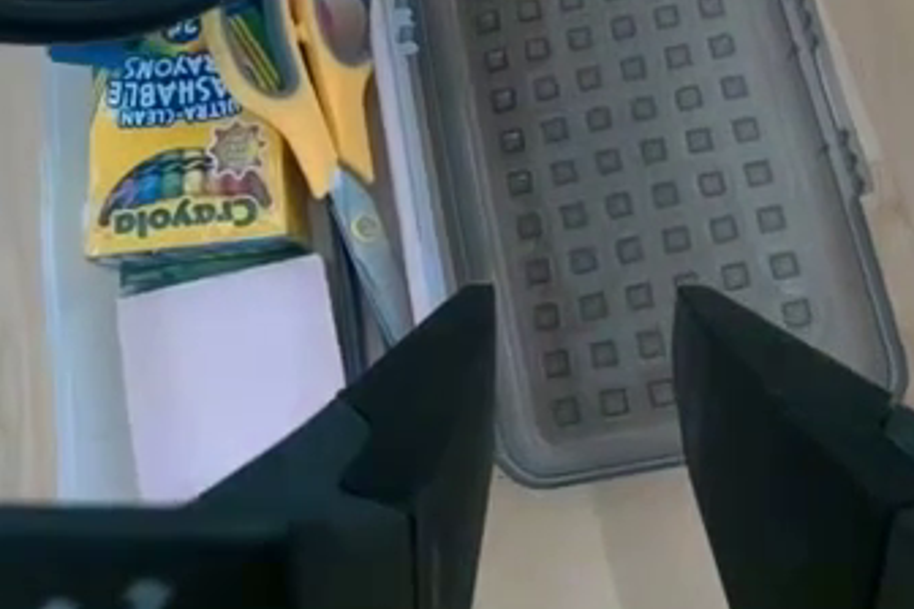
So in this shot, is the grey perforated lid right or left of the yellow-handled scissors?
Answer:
right
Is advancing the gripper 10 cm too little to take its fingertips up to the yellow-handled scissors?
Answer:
yes
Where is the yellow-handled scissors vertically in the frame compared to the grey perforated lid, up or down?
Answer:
up
